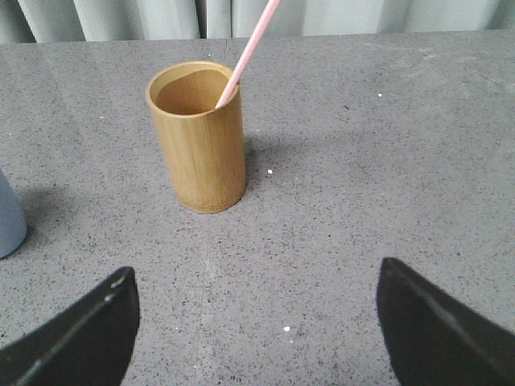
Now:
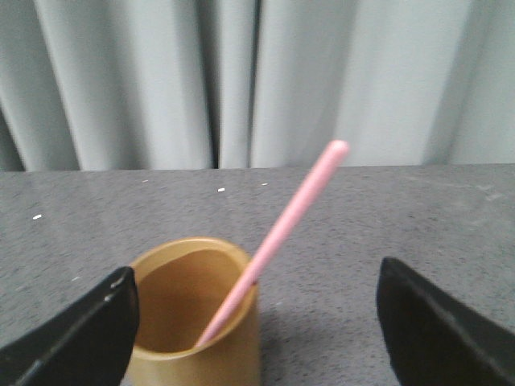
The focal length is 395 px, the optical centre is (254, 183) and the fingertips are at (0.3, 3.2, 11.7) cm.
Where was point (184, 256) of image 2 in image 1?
[189, 75]
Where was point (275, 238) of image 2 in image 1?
[250, 48]
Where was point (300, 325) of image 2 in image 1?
[272, 142]
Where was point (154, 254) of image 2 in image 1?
[166, 72]
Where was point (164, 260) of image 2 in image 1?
[175, 76]
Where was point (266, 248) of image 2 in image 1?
[245, 56]
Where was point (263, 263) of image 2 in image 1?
[243, 65]
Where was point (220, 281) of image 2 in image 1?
[215, 95]
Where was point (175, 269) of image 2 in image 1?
[184, 84]
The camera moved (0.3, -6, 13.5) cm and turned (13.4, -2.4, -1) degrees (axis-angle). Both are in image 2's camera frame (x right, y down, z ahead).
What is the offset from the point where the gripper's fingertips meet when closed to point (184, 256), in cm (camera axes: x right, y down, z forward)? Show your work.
Same point in image 1: (189, 75)
Lens distortion: small
Corrected for the turn = (189, 75) rotated by (-13.4, 2.4, 1) degrees = (209, 169)
Disparity in y = 169 - 256 = -87 px
Pixels from centre = 169 - 183 = -14 px
Depth = (focal length · move down - pixels from centre · move ahead) / disparity = (395 · (-6) - (-14) · 13.5) / (-87) = (-2370 - (-189)) / (-87) = -2181 / (-87) = 25.1 cm
Right of the camera = (x - centre x) · depth / focal length = (184 - 254) · 25.1 / 395 = -4.4 cm
Down from the camera = (y - centre y) · depth / focal length = (256 - 183) · 25.1 / 395 = 4.6 cm
Offset = (right, down, depth) - fingertips = (-4.4, 4.6, 25.1) - (0.3, 3.2, 11.7) = (-4.7, 1.4, 13.4) cm
Is that point where the fingertips would close? no
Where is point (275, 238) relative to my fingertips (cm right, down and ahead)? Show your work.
Same point in image 1: (250, 48)
Lens distortion: small
Corrected for the turn = (250, 48) rotated by (-13.4, 2.4, 1) degrees = (268, 145)
Disparity in y = 145 - 238 = -93 px
Pixels from centre = 145 - 183 = -38 px
Depth = (focal length · move down - pixels from centre · move ahead) / disparity = (395 · (-6) - (-38) · 13.5) / (-93) = (-2370 - (-513)) / (-93) = -1857 / (-93) = 20.0 cm
Right of the camera = (x - centre x) · depth / focal length = (275 - 254) · 20.0 / 395 = 1.1 cm
Down from the camera = (y - centre y) · depth / focal length = (238 - 183) · 20.0 / 395 = 2.8 cm
Offset = (right, down, depth) - fingertips = (1.1, 2.8, 20.0) - (0.3, 3.2, 11.7) = (0.8, -0.4, 8.3) cm
Is that point where the fingertips would close? no
